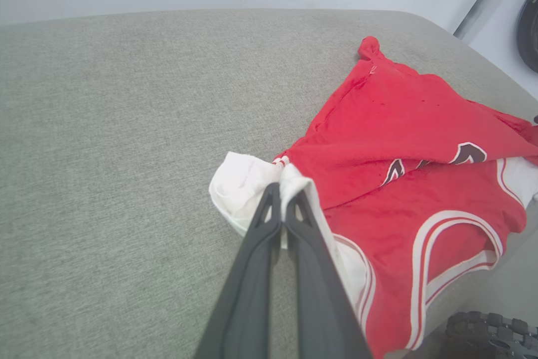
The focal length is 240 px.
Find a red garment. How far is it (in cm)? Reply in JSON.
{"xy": [394, 126], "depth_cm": 26.9}
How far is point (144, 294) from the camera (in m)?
0.152
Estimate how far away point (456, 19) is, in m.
0.978
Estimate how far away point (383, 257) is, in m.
0.199
